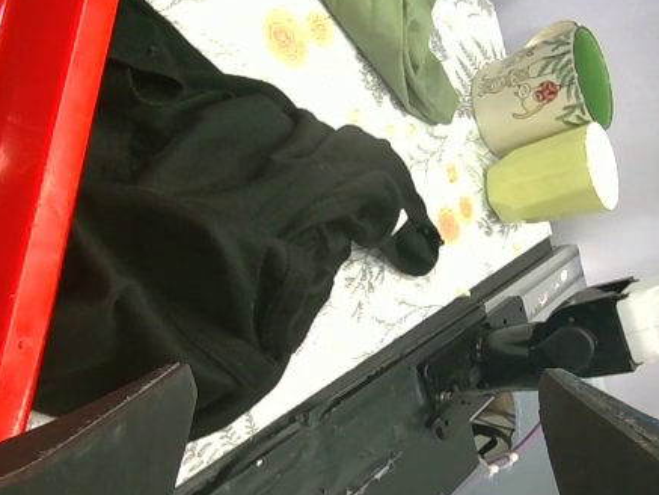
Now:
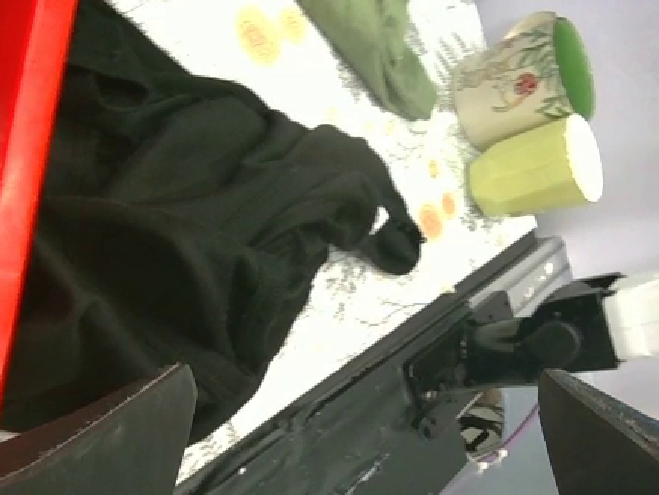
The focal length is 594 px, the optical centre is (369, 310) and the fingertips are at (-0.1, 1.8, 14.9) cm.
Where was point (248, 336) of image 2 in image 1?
[273, 326]
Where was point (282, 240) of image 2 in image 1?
[308, 235]
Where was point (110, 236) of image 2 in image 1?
[146, 223]
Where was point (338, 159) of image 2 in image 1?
[362, 158]
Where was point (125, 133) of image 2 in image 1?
[158, 127]
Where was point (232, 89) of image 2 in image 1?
[261, 88]
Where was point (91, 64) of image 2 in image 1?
[128, 59]
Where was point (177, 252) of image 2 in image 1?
[210, 240]
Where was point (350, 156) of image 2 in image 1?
[374, 156]
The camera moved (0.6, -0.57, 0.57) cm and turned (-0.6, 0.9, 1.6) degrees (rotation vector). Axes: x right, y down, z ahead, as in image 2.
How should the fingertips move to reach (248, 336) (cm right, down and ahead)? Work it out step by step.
Same point in image 1: (273, 326)
Lens distortion: small
Corrected for the turn = (273, 326) rotated by (0.6, -0.9, -1.6) degrees = (264, 323)
Parallax in x = 264 - 248 = 16 px
Pixels from centre = 264 - 369 = -105 px
Depth = (focal length * move right - pixels from centre * move ahead) / parallax = (594 * 0.6 - (-105) * 0.57) / 16 = (356.4 - (-59.85)) / 16 = 416.25 / 16 = 26.0 cm
Right of the camera = (x - centre x) * depth / focal length = (248 - 369) * 26.0 / 594 = -5.3 cm
Down from the camera = (y - centre y) * depth / focal length = (336 - 310) * 26.0 / 594 = 1.1 cm
From the fingertips = (right, down, depth) - fingertips = (-5.3, 1.1, 26.0) - (-0.1, 1.8, 14.9) = (-5.2, -0.7, 11.1) cm
Would the fingertips close on that exact spot? no
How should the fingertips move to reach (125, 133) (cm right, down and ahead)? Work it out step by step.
Same point in image 1: (158, 127)
Lens distortion: small
Corrected for the turn = (158, 127) rotated by (0.6, -0.9, -1.6) degrees = (142, 125)
Parallax in x = 142 - 125 = 17 px
Pixels from centre = 142 - 369 = -227 px
Depth = (focal length * move right - pixels from centre * move ahead) / parallax = (594 * 0.6 - (-227) * 0.57) / 17 = (356.4 - (-129.39)) / 17 = 485.79 / 17 = 28.6 cm
Right of the camera = (x - centre x) * depth / focal length = (125 - 369) * 28.6 / 594 = -11.7 cm
Down from the camera = (y - centre y) * depth / focal length = (133 - 310) * 28.6 / 594 = -8.5 cm
From the fingertips = (right, down, depth) - fingertips = (-11.7, -8.5, 28.6) - (-0.1, 1.8, 14.9) = (-11.6, -10.3, 13.7) cm
Would the fingertips close on that exact spot? no
